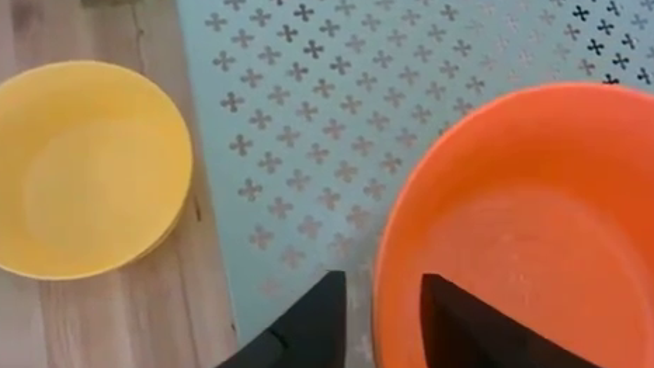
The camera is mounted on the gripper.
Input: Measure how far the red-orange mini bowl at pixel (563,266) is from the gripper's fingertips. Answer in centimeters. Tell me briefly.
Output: About 7 centimeters.
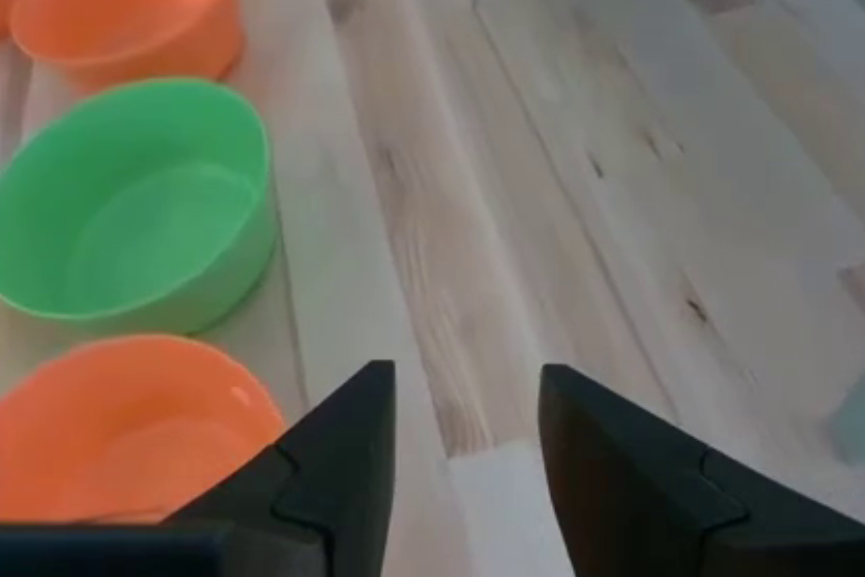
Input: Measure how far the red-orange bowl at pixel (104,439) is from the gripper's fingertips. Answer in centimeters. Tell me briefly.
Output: About 18 centimeters.
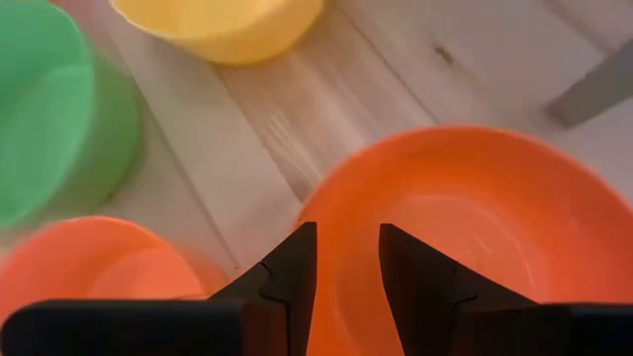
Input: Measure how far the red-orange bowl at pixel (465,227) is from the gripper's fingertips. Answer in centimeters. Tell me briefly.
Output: About 6 centimeters.
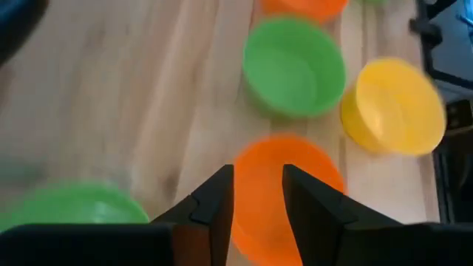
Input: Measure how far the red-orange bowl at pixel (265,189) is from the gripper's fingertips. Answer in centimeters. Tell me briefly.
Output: About 14 centimeters.
